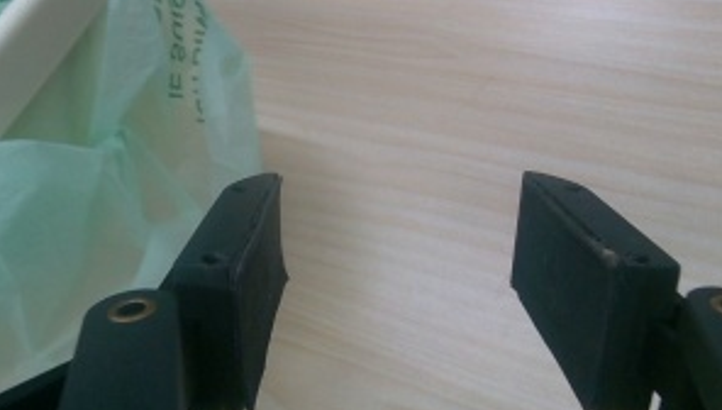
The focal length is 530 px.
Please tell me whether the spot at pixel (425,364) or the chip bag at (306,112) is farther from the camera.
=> chip bag not visible
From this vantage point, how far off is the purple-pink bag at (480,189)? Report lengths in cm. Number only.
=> can't see any purple-pink bag
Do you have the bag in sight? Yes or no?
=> yes
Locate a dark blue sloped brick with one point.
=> no dark blue sloped brick visible
